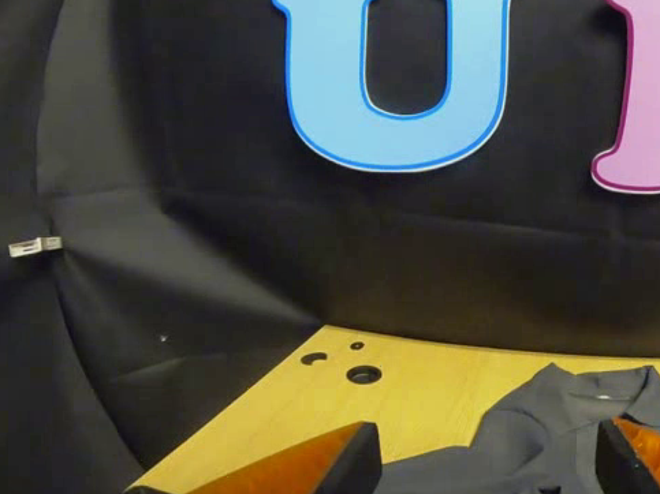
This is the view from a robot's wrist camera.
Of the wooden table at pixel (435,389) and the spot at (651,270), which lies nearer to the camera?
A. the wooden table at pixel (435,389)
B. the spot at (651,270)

B

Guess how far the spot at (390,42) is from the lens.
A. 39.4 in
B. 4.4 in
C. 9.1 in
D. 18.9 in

D

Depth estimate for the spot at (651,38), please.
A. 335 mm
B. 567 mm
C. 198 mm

A

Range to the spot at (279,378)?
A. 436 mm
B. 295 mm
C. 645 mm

C

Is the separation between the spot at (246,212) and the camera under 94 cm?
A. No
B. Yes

B

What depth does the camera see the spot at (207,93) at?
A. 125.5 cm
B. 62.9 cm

B

